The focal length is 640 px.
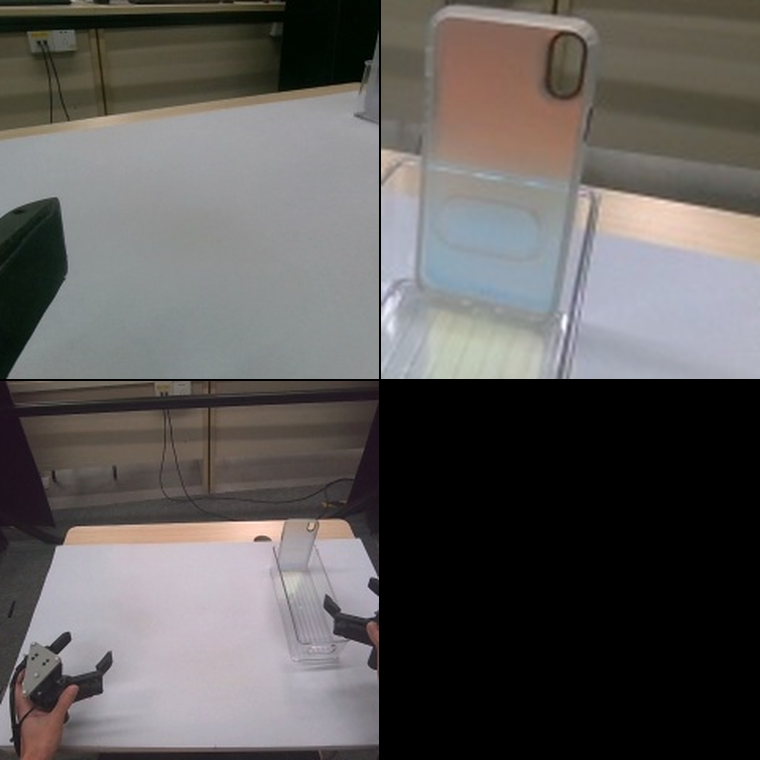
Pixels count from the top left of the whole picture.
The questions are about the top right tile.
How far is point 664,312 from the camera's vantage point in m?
0.35

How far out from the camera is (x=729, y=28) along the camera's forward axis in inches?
57.50

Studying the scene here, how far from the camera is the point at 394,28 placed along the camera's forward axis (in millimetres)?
1484

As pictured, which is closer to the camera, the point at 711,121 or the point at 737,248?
the point at 737,248

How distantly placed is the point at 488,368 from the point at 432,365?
0.083 ft

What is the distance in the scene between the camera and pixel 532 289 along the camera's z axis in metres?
0.33

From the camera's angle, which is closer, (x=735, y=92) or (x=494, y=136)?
(x=494, y=136)

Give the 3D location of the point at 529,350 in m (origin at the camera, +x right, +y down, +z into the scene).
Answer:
(-0.020, 0.076, 0.305)

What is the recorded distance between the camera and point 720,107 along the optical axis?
1.54 m

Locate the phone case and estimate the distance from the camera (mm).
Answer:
(505,180), 301 mm

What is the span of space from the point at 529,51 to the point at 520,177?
6.0cm

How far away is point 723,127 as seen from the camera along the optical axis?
1.57 m

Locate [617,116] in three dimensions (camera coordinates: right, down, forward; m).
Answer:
(0.101, -0.172, 1.569)

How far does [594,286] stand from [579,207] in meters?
0.07

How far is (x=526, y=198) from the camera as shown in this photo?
0.30m

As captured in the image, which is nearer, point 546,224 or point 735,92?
point 546,224

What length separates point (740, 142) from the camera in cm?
158.1

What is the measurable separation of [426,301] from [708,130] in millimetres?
1320
